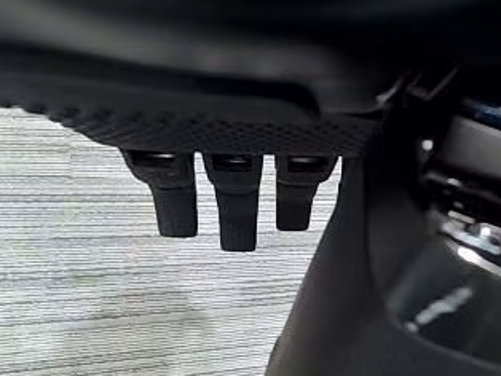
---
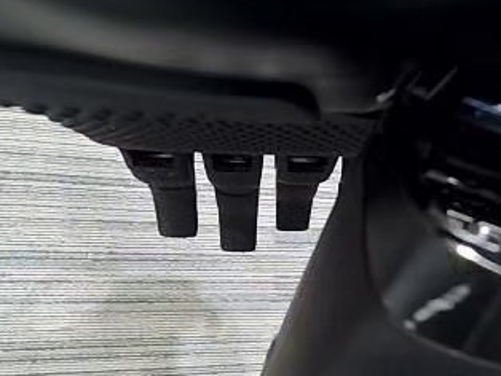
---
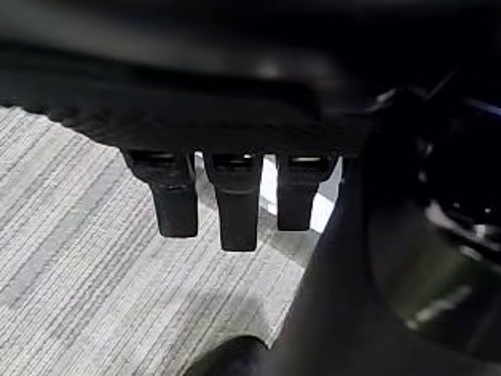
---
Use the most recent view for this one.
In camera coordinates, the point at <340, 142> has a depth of 7.8 cm.
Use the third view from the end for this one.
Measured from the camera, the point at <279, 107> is 7.1 cm away.
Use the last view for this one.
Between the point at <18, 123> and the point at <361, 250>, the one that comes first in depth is the point at <361, 250>.
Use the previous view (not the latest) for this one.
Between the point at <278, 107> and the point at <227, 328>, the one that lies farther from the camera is the point at <227, 328>.
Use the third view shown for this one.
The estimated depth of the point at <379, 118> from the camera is 7.0 cm.
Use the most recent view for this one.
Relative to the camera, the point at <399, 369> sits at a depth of 6.8 cm.
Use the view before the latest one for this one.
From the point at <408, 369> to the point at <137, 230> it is 57.4 cm.
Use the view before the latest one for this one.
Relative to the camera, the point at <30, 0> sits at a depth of 5.6 cm.
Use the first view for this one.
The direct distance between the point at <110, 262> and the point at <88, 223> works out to 5.5 cm.
